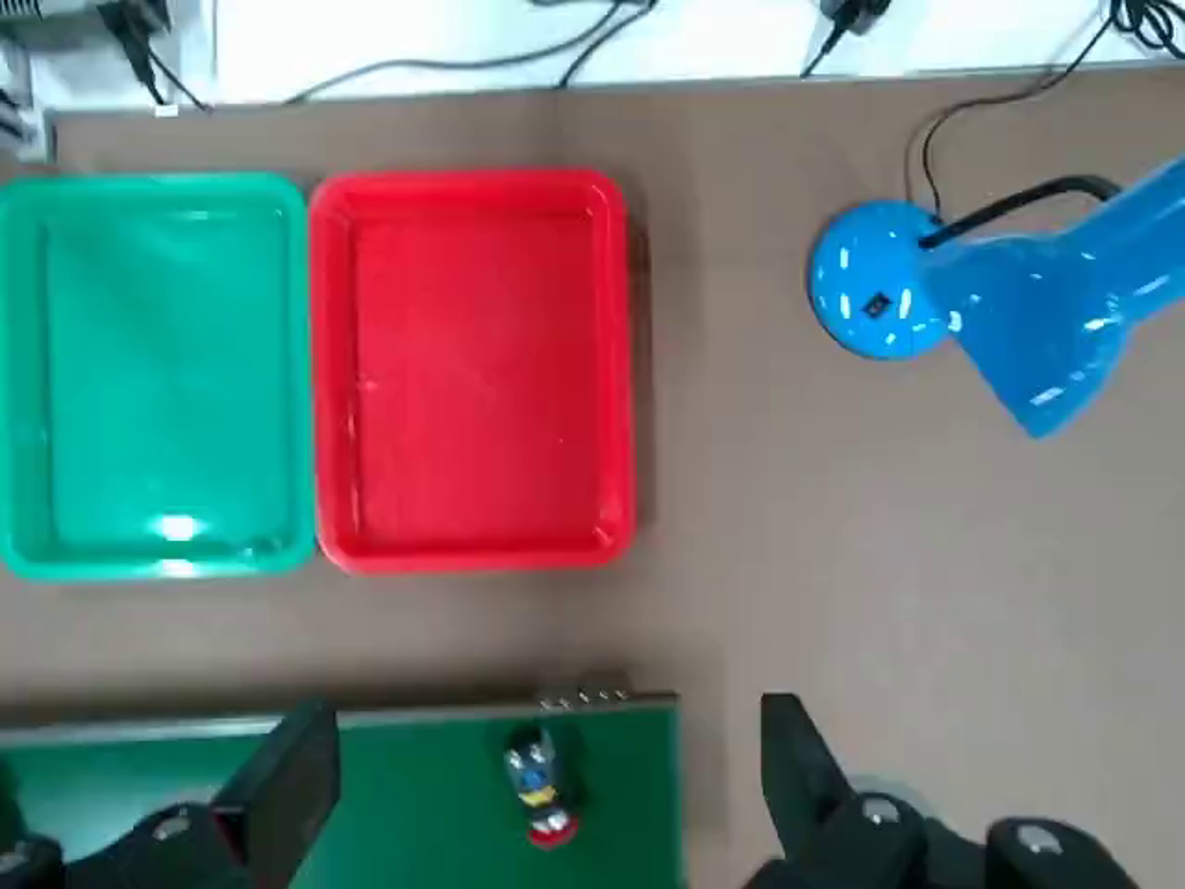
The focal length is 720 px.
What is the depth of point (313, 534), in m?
0.593
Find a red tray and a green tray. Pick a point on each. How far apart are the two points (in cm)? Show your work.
Red tray: pixel (474, 412), depth ≈ 62.3 cm
Green tray: pixel (158, 425), depth ≈ 61.6 cm
Difference across the image ≈ 27.4 cm
Depth difference = 62.3 − 61.6 = 0.7 cm
Straight-line distance = √(difference across the image² + depth difference²) = √(27.4² + 0.7²) = 27.4 cm
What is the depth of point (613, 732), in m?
0.562
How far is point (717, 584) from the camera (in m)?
0.633
